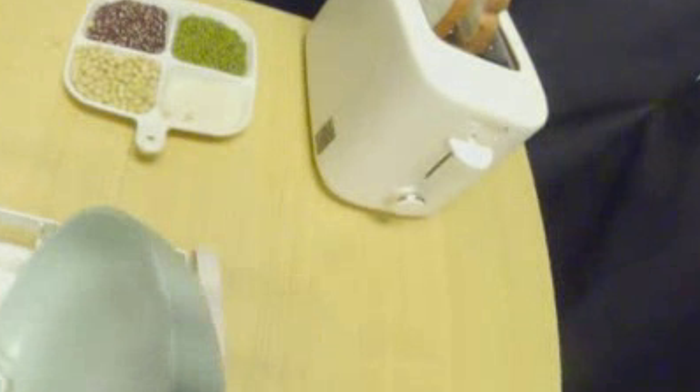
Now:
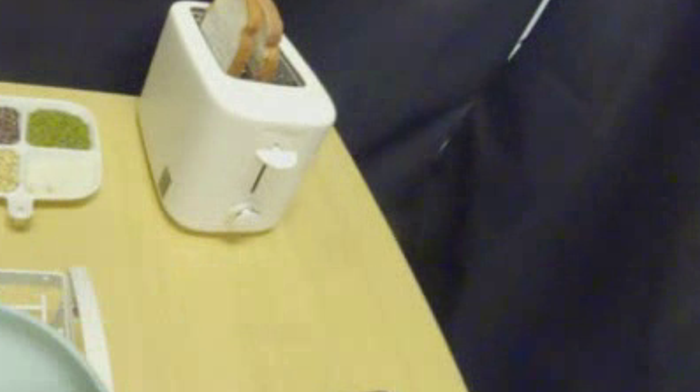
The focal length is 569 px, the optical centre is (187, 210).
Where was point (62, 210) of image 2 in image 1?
[198, 144]
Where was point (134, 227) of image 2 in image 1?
[276, 180]
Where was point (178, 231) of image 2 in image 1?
[326, 196]
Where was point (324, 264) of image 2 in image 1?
[469, 266]
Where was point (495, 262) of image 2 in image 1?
[618, 285]
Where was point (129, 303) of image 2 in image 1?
[251, 277]
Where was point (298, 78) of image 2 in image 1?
[511, 57]
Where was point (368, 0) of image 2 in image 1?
out of view
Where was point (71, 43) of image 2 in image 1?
out of view
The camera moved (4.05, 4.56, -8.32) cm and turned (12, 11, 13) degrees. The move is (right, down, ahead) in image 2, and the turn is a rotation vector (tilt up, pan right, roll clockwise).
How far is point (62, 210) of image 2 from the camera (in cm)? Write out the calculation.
Same point in image 1: (198, 144)
Lens distortion: too large to triangulate
Depth ≈ 53.3 cm
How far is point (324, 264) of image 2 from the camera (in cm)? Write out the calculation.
Same point in image 1: (469, 266)
Lens distortion: too large to triangulate
Depth ≈ 57.6 cm
